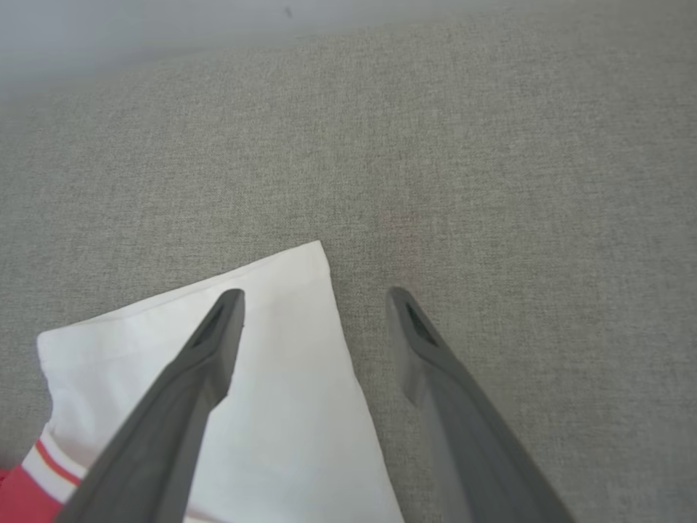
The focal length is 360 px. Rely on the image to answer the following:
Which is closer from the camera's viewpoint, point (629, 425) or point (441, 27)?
point (629, 425)

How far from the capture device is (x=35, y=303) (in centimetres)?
16.6

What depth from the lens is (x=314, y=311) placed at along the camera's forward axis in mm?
147

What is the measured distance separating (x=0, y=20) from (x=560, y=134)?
48.6cm

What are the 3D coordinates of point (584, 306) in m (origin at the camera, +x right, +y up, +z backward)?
(0.090, -0.017, -0.139)

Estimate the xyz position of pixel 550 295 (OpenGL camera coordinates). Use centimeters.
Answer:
(7.8, -1.3, -14.2)

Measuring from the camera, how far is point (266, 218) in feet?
0.539

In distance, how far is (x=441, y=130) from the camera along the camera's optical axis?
17.0 centimetres

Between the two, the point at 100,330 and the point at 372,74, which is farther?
the point at 372,74

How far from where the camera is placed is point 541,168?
0.519 ft

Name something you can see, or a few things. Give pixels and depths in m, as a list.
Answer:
- white sleeve [291,407]: 0.138 m

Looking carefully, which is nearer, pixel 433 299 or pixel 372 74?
pixel 433 299

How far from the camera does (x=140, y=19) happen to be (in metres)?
0.317

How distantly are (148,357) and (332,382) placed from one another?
0.080 meters

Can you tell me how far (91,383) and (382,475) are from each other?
0.127 meters

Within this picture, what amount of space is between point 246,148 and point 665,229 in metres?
0.187

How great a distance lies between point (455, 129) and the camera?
0.555 ft

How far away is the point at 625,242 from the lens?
145mm
